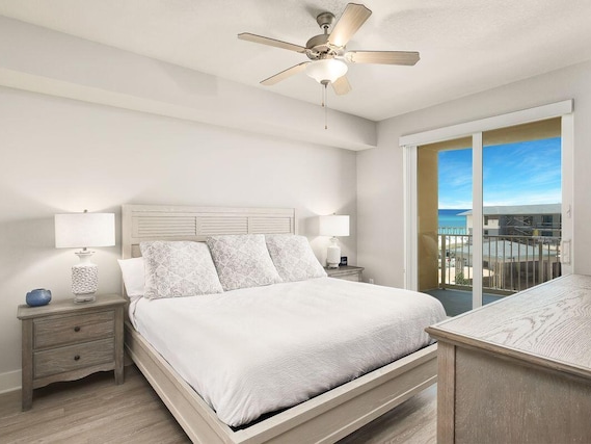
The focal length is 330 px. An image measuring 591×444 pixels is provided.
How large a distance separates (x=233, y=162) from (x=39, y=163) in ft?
5.59

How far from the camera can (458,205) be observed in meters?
3.81

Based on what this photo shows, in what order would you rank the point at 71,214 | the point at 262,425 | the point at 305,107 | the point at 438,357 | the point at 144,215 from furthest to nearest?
the point at 305,107
the point at 144,215
the point at 71,214
the point at 262,425
the point at 438,357

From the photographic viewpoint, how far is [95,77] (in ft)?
8.43

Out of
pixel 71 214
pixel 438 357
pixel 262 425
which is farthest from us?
pixel 71 214

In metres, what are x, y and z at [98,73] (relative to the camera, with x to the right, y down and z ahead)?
(-1.50, -1.13, 2.58)

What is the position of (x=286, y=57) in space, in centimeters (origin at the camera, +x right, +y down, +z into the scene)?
(-7, -136, 277)

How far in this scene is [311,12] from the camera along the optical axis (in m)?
2.16

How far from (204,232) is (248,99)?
1419 millimetres

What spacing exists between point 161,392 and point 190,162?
2.17 m

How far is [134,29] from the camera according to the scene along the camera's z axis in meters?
2.41

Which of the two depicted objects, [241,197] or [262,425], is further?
[241,197]

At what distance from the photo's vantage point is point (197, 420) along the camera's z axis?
162 cm

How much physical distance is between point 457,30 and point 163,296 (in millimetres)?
2920

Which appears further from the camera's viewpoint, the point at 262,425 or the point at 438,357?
the point at 262,425

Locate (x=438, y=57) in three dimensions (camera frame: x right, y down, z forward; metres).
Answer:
(1.20, -1.37, 2.73)

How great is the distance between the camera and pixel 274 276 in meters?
3.14

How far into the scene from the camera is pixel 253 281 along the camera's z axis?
3004 mm

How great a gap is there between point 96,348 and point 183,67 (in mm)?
2406

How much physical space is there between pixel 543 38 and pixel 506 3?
66 centimetres

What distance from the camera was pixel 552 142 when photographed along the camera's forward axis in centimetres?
304

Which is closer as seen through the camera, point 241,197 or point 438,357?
point 438,357

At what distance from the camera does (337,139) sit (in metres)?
4.21
